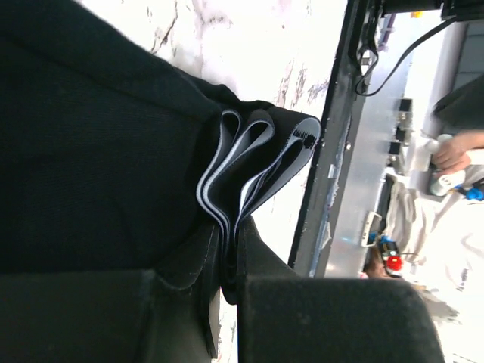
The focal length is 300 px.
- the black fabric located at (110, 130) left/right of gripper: left
